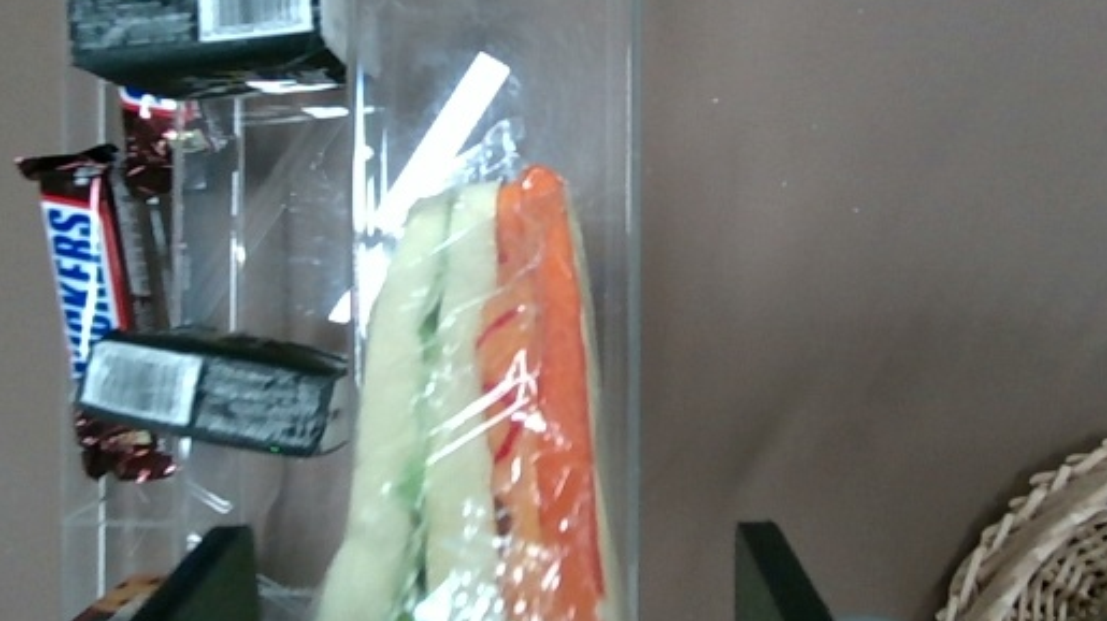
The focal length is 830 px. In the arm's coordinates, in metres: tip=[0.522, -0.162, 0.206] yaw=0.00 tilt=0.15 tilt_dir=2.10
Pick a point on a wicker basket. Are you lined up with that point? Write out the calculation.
Wicker basket: pixel (1073, 589)
Going straight down, the gripper lands at: (503, 532)
Error right in the image ≈ 0.204 m
Error up in the image ≈ -0.089 m
Image right, in the arm's axes = (cos(yaw), sin(yaw)) = (cos(0.00), sin(0.00)) = (1.000, 0.000)
Image up, in the arm's axes = (-sin(yaw), cos(yaw)) = (0.000, 1.000)
Move = error right * image right + error up * image up = 0.204 * (1.000, 0.000) + (-0.089) * (0.000, 1.000) = (0.204, -0.089) m
Goal = tip + move = (0.522, -0.162) + (0.204, -0.089) = (0.726, -0.251) m
Length of the move = sqrt(0.204^2 + (-0.089)^2) = 0.223 m
Lined up (within 0.02 m)? 0.223 >= 0.02, so no
